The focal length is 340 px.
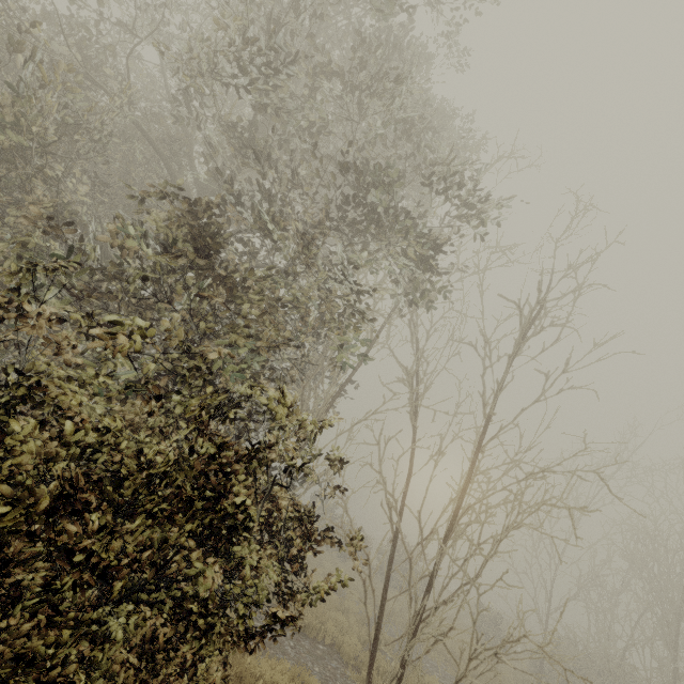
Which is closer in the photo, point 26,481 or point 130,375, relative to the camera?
point 26,481

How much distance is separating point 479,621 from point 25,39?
31554 millimetres

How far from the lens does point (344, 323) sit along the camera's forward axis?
19.4 feet

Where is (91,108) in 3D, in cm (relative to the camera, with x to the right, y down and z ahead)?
(-400, -373, 546)

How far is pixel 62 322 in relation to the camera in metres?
2.62

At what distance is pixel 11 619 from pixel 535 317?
8.29 meters

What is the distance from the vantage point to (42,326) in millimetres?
2477

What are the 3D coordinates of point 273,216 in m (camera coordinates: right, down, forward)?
(-1.18, -2.16, 5.87)

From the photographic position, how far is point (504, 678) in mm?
15945

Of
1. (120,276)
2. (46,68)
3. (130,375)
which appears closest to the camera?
(130,375)

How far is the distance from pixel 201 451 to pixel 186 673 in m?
3.15

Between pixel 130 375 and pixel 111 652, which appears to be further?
pixel 130 375

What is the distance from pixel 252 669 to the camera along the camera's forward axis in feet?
22.5

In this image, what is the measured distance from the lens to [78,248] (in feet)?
16.9

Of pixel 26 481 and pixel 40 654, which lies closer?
pixel 26 481

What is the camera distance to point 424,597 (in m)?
5.61

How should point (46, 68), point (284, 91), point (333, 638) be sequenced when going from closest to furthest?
point (284, 91), point (46, 68), point (333, 638)

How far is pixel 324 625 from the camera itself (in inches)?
442

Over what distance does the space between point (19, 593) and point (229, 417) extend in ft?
6.13

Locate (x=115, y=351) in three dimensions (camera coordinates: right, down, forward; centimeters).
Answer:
(-106, 4, 160)

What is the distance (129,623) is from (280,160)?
8.98 m

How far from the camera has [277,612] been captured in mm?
2359

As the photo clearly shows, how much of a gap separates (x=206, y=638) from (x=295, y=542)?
161cm
